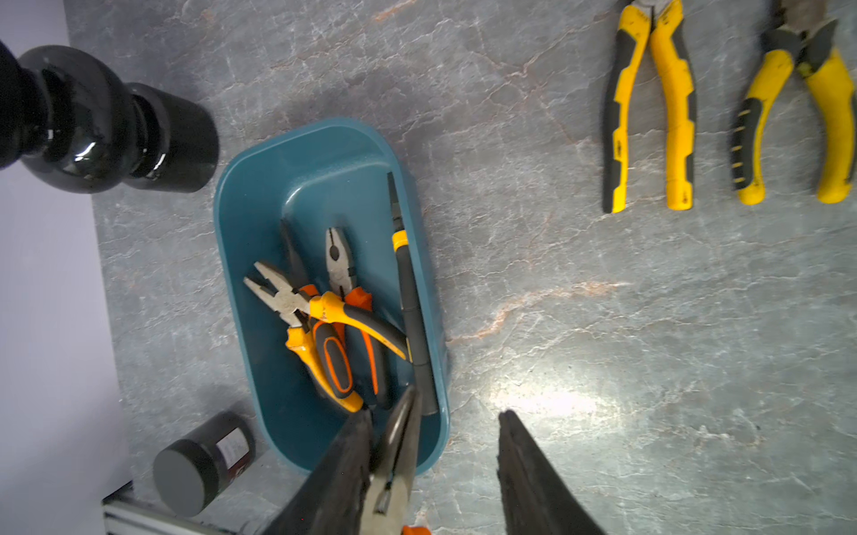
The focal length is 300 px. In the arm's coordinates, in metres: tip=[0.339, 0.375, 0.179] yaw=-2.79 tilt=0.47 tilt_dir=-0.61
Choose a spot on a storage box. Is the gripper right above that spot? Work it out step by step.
Storage box: at (319, 157)
Where the gripper would land: (486, 308)
Error right in the picture ≈ -0.140 m
Error up in the picture ≈ 0.117 m
Picture right, in the arm's axes = (cos(yaw), sin(yaw)) = (cos(-2.79), sin(-2.79)) = (-0.939, -0.344)
Picture up, in the arm's axes = (-sin(yaw), cos(yaw)) = (0.344, -0.939)
Move = error right · picture right + error up · picture up = -0.140 · (-0.939, -0.344) + 0.117 · (0.344, -0.939) = (0.172, -0.062) m
Target = tip + move = (0.339, 0.375) + (0.172, -0.062) = (0.511, 0.313) m
Distance to move = √(0.172² + (-0.062)²) = 0.183 m
Lined up (within 0.02 m)? 0.183 ≥ 0.02, so no
